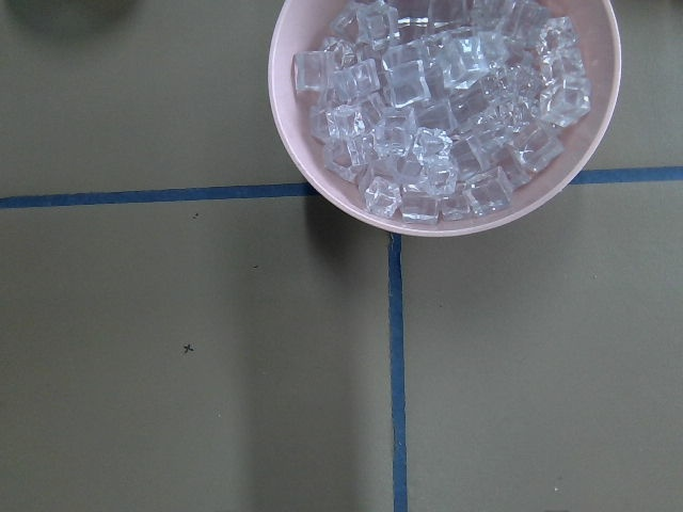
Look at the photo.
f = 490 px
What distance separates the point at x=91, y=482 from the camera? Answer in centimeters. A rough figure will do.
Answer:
40 centimeters from the camera.
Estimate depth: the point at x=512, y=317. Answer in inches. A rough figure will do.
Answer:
I'd estimate 15 inches.
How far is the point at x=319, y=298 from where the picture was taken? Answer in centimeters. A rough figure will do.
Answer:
Estimated at 39 centimeters.
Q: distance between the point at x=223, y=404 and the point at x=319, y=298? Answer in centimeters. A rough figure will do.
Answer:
Roughly 12 centimeters.
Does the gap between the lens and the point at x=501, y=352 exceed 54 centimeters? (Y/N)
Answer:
N
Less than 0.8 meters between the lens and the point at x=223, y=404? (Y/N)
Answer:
Y
